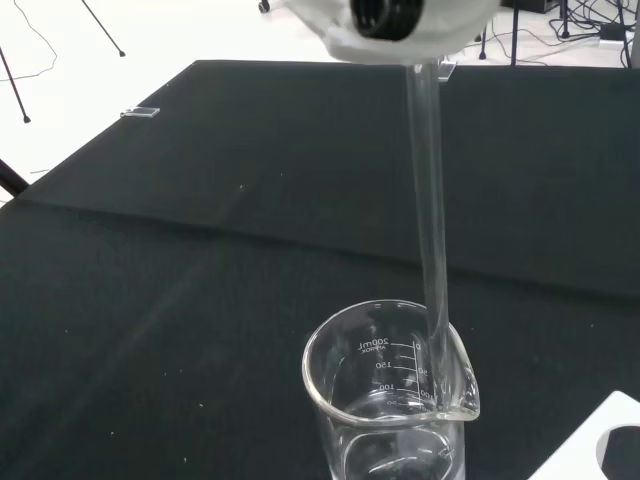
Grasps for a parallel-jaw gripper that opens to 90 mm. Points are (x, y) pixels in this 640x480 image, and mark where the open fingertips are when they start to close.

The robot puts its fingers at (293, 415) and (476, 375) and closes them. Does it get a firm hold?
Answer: Yes

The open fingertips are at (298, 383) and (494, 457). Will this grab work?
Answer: Yes

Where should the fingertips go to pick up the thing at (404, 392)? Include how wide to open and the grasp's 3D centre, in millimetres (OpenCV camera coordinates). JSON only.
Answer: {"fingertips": [[287, 408], [494, 386]], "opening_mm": 90, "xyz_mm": [29, 68, 266]}

